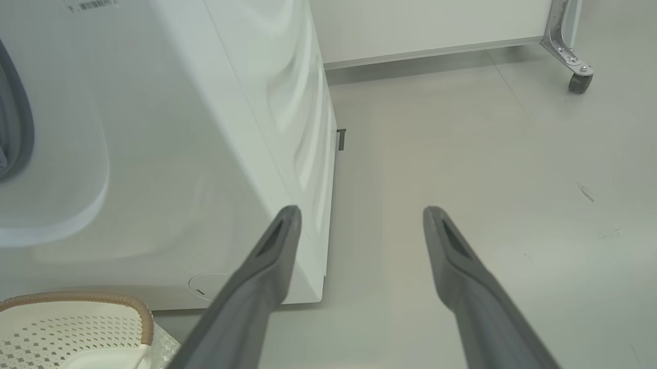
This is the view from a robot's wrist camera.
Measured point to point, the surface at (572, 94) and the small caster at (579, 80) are 35 mm apart.
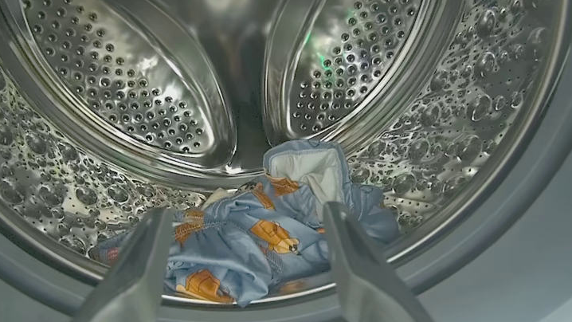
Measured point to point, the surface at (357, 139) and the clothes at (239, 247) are 281 mm apart.
